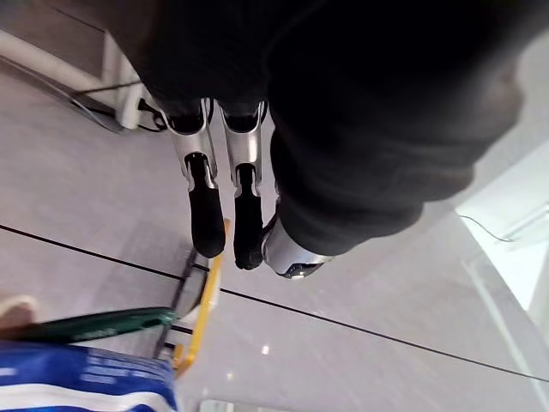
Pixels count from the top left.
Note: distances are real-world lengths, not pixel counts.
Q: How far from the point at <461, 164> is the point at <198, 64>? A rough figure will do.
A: 75mm
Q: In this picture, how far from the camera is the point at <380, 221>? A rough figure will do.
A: 74mm
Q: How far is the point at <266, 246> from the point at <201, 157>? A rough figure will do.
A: 60mm
